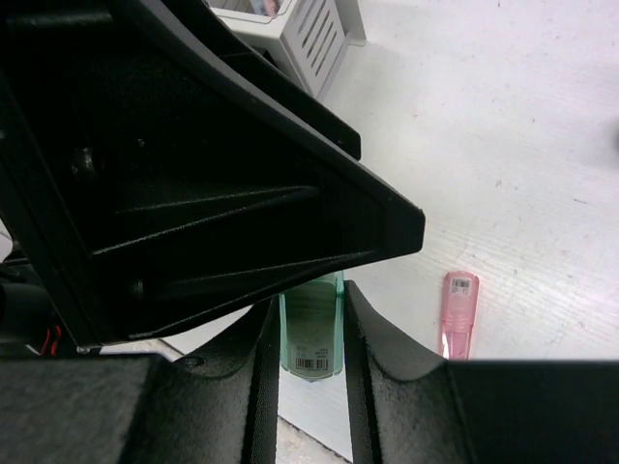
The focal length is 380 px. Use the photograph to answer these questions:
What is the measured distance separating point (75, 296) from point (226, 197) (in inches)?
1.51

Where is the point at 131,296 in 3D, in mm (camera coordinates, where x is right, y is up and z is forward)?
(-44, -14, 89)

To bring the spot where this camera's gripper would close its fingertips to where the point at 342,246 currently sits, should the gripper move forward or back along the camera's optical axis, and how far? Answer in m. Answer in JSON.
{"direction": "back", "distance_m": 0.050}

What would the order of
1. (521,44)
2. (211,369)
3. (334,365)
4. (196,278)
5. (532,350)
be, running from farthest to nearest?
1. (521,44)
2. (532,350)
3. (334,365)
4. (196,278)
5. (211,369)

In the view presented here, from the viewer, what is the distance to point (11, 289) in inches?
15.26

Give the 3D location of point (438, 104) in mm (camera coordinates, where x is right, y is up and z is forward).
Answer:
(117, 128, 364)

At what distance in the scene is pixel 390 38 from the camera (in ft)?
1.304

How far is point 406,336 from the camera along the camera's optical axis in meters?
0.093

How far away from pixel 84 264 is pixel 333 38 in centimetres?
35.2

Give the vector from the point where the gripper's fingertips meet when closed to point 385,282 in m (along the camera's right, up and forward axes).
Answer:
(0.062, -0.022, 0.189)

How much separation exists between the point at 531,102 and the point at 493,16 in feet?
0.336

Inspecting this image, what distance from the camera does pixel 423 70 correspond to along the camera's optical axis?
37.7 cm

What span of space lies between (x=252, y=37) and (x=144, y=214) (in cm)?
25.0

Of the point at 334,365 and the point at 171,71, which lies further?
the point at 334,365

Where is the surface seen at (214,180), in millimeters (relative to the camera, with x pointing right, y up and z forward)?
(-23, 13, 84)

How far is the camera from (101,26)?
0.206 feet

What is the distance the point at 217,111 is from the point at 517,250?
30.3 cm

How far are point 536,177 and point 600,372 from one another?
337 millimetres

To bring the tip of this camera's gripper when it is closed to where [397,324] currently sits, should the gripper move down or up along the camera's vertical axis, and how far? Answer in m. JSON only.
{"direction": "down", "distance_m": 0.056}

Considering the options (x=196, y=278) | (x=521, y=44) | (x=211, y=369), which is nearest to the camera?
(x=211, y=369)

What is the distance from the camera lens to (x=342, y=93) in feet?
1.308

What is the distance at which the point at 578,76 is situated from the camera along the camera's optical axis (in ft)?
1.086

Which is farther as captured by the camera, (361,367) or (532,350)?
(532,350)

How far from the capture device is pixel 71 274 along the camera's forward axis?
0.256 feet

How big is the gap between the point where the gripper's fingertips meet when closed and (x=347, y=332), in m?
0.035

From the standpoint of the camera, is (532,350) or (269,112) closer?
(269,112)

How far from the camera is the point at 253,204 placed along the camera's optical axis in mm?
89
